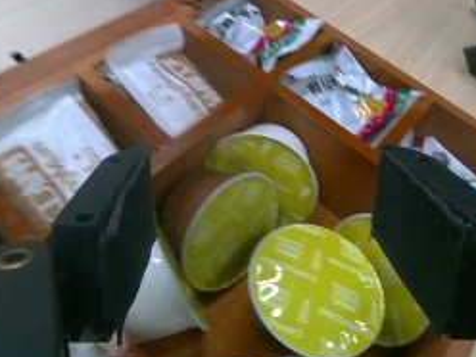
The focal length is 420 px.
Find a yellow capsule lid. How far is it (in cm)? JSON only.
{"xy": [405, 319], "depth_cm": 16.6}
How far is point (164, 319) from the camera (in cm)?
14.2
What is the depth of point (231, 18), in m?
0.243
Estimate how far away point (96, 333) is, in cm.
7.0
